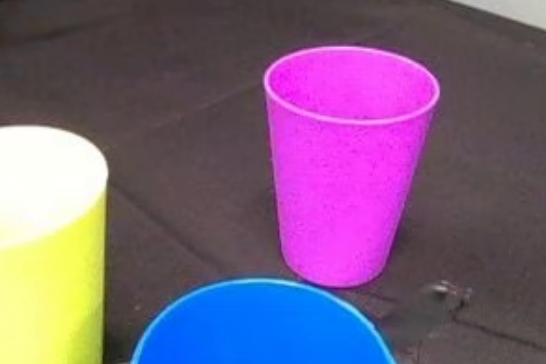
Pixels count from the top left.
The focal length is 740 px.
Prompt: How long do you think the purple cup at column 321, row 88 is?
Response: Approximately 96 millimeters

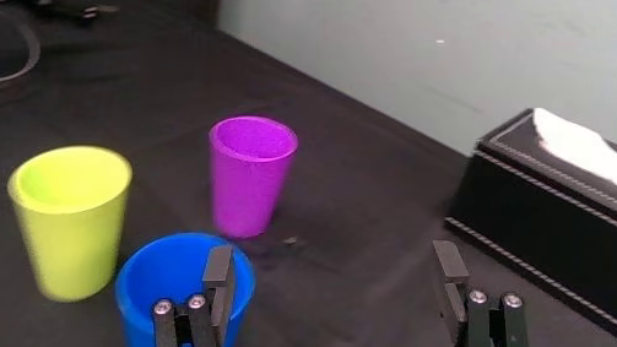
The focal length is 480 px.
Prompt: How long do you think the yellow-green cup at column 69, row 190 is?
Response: Approximately 94 millimeters

